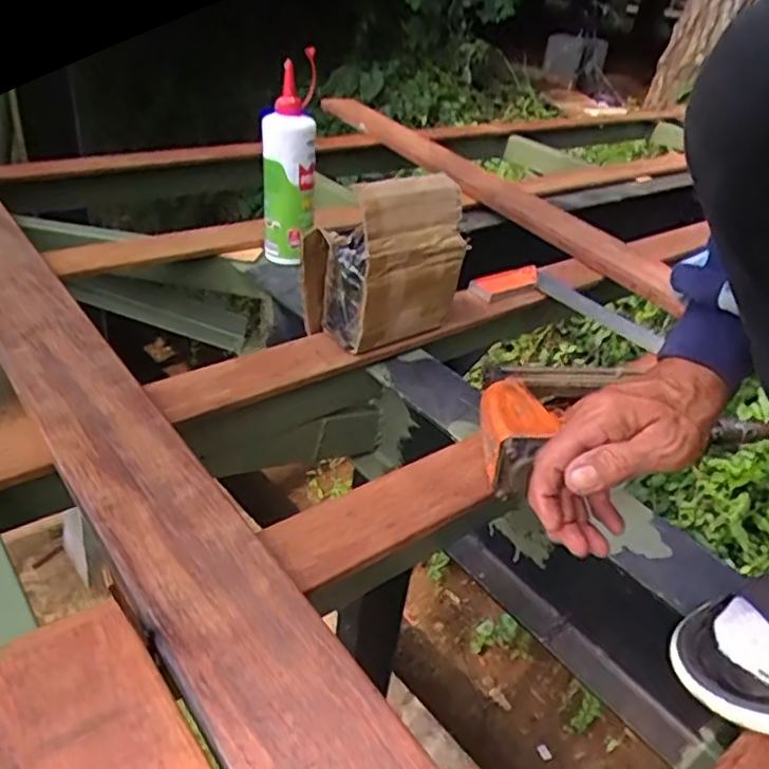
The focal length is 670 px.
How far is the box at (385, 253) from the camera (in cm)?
69.7
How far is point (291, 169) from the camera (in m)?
0.82
